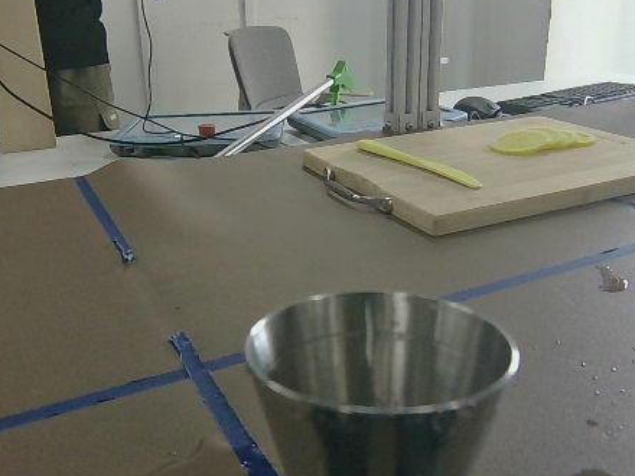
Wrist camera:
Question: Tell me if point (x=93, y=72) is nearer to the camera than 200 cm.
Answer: Yes

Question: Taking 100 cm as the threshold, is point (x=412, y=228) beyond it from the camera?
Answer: No

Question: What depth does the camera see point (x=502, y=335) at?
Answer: ~18.6 cm

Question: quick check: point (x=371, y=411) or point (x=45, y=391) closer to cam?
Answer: Point (x=371, y=411)

